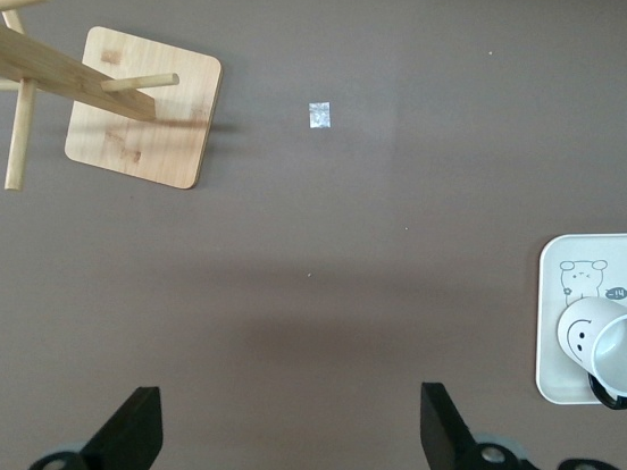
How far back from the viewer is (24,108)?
0.31 m

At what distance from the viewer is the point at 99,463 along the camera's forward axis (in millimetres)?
114

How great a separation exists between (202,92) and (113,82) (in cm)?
13.8

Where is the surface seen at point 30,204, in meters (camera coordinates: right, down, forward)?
(-0.353, -0.038, 0.551)

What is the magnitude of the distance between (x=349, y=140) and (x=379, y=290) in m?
0.19

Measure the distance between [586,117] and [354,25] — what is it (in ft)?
0.99

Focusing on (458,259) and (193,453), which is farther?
(193,453)

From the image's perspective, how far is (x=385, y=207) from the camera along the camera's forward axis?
21.28 inches

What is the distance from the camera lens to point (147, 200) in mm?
547

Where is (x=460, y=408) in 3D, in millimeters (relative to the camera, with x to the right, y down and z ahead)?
(191, 225, 568)

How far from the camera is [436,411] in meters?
0.13

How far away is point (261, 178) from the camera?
54.0 cm

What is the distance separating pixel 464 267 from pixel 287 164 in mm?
254

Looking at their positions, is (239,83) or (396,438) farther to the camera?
(396,438)

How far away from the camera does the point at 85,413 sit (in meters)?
0.58

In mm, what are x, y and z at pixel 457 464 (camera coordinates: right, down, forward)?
(35, 55, 105)

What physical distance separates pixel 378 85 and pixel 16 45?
366mm

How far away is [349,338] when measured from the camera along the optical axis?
561 mm

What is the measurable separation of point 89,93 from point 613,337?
65.2 cm

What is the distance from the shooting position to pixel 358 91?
20.67 inches
